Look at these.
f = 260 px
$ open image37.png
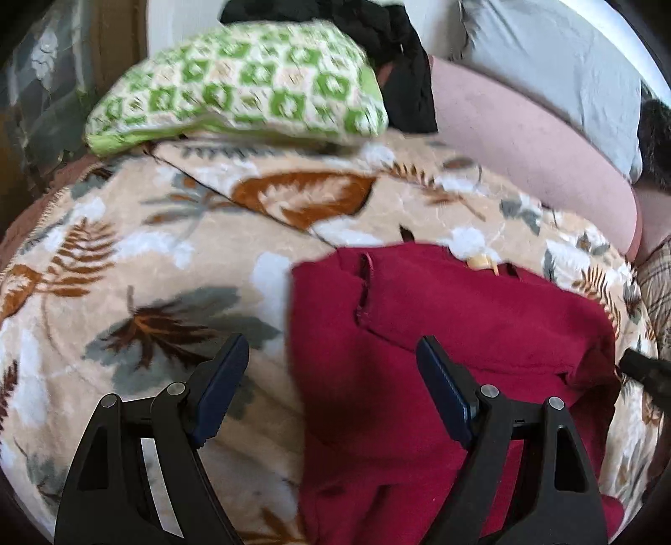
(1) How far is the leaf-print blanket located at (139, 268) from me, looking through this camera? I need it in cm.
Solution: Approximately 19.6 centimetres.
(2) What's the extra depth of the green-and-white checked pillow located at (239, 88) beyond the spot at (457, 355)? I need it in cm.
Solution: By about 8.8 centimetres.
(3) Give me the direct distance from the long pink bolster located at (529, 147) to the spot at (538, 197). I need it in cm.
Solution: Around 9.4 centimetres.
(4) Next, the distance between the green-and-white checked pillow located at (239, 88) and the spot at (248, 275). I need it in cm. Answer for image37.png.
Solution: Close to 23.9 centimetres.
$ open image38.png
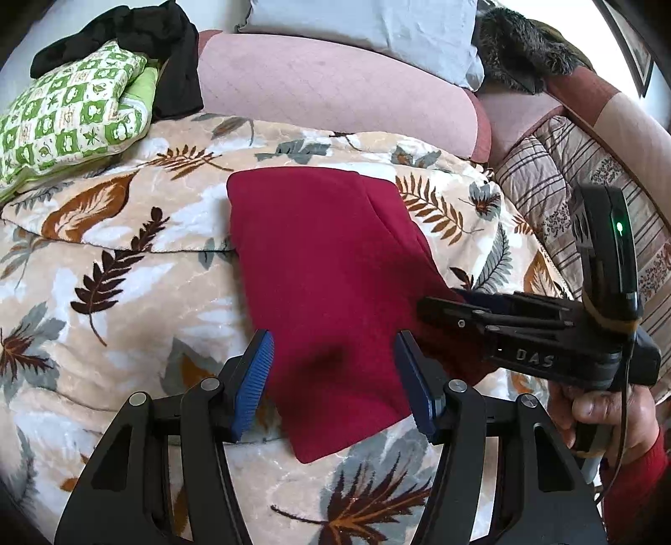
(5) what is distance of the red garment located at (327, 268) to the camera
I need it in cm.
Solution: The depth is 18.7 centimetres.
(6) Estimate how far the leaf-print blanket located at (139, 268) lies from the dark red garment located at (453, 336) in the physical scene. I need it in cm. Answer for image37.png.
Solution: It comes to 27.4 centimetres.
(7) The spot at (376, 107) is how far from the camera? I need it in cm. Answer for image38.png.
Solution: Maybe 41.4 centimetres.
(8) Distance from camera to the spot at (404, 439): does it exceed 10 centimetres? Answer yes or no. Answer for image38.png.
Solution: yes
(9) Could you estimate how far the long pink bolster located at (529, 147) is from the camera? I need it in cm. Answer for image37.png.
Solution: Depth: 31.8 centimetres.
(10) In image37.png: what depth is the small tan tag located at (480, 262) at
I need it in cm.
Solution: It's about 23.5 centimetres away.
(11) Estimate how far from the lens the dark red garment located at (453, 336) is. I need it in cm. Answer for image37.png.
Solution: 16.2 centimetres.
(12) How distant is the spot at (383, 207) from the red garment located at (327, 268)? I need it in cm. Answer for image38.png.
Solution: I get 9.0 centimetres.
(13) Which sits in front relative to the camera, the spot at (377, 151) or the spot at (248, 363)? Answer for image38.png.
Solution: That would be the spot at (248, 363).
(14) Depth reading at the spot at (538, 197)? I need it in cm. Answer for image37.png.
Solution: It's about 34.9 centimetres away.
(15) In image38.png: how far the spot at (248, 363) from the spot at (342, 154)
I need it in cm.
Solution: ~40.2 centimetres
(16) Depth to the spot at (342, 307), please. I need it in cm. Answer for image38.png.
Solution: Roughly 17.2 centimetres.
